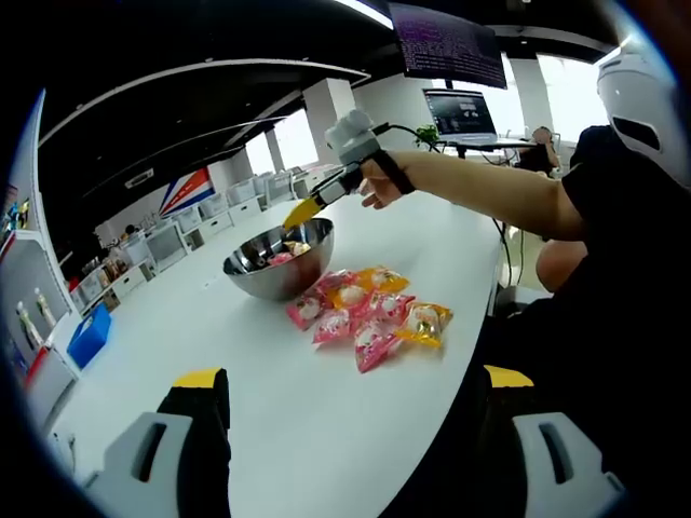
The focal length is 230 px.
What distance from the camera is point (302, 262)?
0.970ft

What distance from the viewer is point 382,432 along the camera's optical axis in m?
0.151

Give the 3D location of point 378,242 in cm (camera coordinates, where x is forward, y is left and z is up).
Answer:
(47.7, -5.2, 4.4)

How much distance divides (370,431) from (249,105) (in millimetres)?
5318

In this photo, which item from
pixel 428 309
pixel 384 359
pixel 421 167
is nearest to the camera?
pixel 384 359

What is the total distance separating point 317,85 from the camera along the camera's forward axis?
338.0cm

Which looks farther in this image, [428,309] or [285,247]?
[285,247]

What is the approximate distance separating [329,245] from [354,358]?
0.174 metres

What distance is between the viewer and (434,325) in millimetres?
224

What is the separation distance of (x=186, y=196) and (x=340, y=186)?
805.2cm

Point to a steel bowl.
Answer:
(279, 259)

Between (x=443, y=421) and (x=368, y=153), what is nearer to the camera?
(x=443, y=421)

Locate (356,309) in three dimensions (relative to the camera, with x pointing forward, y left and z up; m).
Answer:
(0.287, -0.004, -0.059)

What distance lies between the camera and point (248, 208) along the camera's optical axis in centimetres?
237.6

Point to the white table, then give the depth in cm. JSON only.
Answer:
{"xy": [324, 421], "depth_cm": 17.1}

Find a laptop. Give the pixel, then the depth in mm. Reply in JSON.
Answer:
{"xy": [462, 113], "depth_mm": 732}

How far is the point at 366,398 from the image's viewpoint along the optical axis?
185 mm

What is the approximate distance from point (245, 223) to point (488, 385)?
3.889 feet

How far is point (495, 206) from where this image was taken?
0.896 ft

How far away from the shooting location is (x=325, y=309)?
304mm
